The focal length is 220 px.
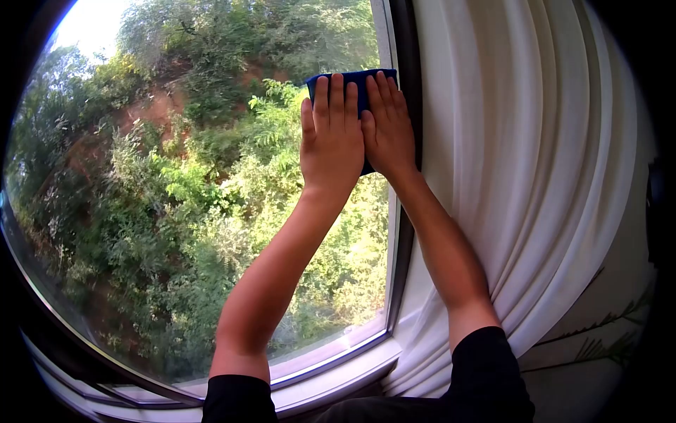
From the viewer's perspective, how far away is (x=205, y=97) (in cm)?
700.4

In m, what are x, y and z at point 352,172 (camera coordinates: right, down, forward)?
(0.029, -0.058, 0.301)

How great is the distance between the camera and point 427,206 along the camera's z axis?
0.317m

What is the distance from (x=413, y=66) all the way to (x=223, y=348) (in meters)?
0.514

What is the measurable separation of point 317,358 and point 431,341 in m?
0.614

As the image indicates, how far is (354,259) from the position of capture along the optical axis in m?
5.031

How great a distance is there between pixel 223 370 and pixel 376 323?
0.946m

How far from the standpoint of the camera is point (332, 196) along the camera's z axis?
0.943ft

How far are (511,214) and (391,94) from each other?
24.8cm

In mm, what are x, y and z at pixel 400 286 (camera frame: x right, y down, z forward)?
(215, 230, 635)

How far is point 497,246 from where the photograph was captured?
0.813ft

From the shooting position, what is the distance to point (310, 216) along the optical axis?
27.6cm

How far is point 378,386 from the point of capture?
1.145 meters

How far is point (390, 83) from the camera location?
0.944ft

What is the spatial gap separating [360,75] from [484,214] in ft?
0.889

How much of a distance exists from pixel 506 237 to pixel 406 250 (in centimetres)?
31.4

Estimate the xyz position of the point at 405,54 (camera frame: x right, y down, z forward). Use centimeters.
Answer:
(11.9, -26.0, 26.8)

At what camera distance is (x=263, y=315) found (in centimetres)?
24.9
